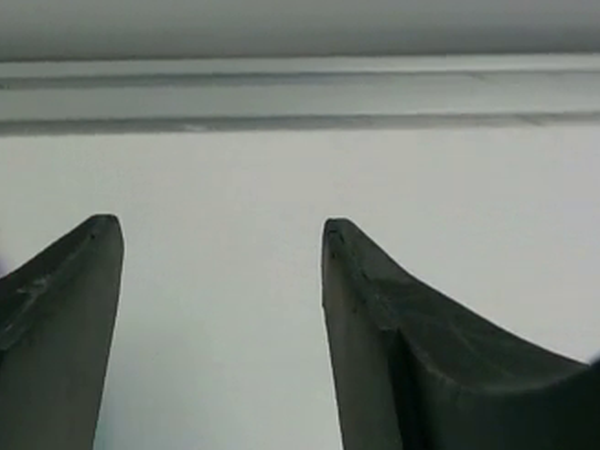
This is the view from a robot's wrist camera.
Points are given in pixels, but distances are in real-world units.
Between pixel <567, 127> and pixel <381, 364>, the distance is 355 mm.
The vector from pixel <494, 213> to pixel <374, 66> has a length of 115 mm.
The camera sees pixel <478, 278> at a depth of 373 mm.
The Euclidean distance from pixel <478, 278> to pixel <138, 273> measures 172 mm.
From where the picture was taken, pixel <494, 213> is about 385 mm away.
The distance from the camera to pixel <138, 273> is 364 mm.
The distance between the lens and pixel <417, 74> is 434 mm.
